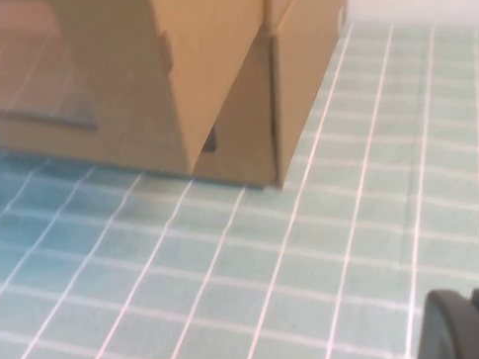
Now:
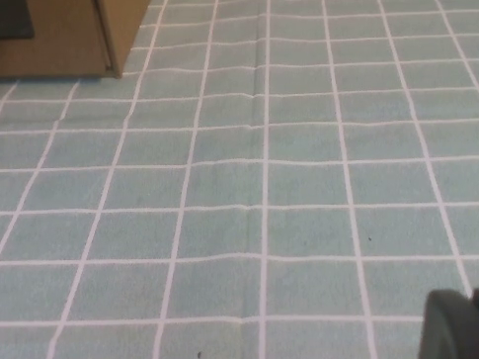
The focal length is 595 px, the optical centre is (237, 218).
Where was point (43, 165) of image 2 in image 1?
[212, 274]
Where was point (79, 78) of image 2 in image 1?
[245, 185]
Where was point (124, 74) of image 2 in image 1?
[285, 186]
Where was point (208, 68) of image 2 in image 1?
[362, 193]
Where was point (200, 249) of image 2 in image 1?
out of view
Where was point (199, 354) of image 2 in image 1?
out of view
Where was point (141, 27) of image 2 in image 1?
[302, 134]
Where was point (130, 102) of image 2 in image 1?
[289, 219]
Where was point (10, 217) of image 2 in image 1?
[183, 323]
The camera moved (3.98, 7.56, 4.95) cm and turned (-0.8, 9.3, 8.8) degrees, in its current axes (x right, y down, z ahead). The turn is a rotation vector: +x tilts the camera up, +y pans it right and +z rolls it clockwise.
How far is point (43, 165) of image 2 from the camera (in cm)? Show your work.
Same point in image 1: (212, 274)
Lens distortion: small
Without the rotation = (212, 274) rotated by (0.8, -9.3, -8.8) degrees = (123, 277)
Disparity in y = 277 − 165 = 112 px
Pixels from centre = 277 − 218 = 59 px
Depth = (focal length × move down − pixels from centre × move ahead) / disparity = (595 × 7.56 − 59 × 4.95) / 112 = (4498.2 − 292.05) / 112 = 4206.15 / 112 = 37.6 cm
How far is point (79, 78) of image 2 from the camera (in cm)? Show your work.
Same point in image 1: (245, 185)
Lens distortion: small
Without the rotation = (245, 185) rotated by (0.8, -9.3, -8.8) degrees = (142, 183)
Disparity in y = 183 − 78 = 105 px
Pixels from centre = 183 − 218 = -35 px
Depth = (focal length × move down − pixels from centre × move ahead) / disparity = (595 × 7.56 − (-35) × 4.95) / 105 = (4498.2 − (-173.25)) / 105 = 4671.45 / 105 = 44.5 cm
